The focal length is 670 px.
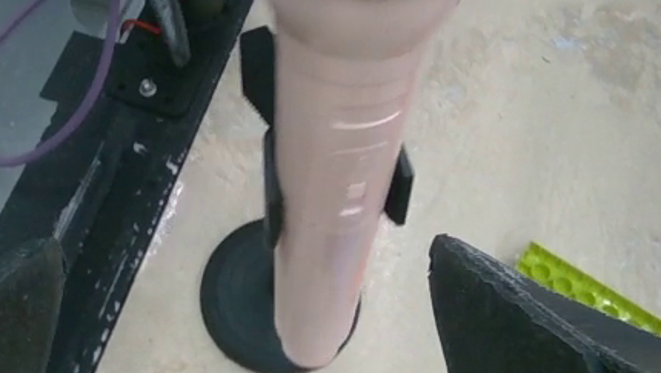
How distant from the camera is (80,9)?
0.534 meters

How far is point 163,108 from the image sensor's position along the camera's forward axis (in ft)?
1.653

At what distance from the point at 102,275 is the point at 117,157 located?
0.301ft

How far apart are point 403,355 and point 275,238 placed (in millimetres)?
273

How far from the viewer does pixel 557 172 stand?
52.4 cm

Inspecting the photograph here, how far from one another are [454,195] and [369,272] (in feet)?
0.290

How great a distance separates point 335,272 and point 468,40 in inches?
15.56

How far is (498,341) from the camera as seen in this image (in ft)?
0.381

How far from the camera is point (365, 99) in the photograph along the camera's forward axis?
0.150 meters

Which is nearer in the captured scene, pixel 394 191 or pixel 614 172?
pixel 394 191

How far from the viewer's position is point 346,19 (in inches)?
4.98

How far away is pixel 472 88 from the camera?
21.53 inches

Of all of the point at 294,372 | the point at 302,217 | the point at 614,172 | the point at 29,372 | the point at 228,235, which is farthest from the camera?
the point at 614,172

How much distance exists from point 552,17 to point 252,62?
42.0cm

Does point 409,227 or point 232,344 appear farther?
point 409,227

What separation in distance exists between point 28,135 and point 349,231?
379mm

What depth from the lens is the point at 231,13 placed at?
1.806 feet

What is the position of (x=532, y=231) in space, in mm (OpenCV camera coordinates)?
(144, 32, 504)

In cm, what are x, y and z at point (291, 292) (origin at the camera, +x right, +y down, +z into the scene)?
(-1.4, 3.7, 23.2)

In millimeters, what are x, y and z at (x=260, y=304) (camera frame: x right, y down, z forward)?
(-48, 80, 451)

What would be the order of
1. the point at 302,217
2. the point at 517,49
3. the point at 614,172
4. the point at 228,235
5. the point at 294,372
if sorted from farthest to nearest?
the point at 517,49, the point at 614,172, the point at 228,235, the point at 294,372, the point at 302,217

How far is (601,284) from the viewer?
464 mm

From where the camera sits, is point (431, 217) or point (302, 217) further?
point (431, 217)
